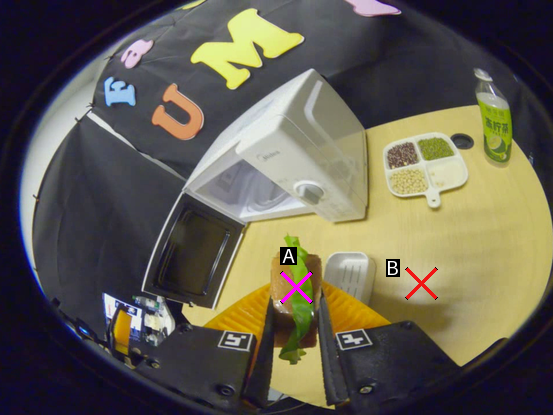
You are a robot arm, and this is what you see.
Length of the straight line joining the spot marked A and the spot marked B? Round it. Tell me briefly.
It comes to 25 cm.
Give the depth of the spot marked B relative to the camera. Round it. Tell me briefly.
20 cm or so.
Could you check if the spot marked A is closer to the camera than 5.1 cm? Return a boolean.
False
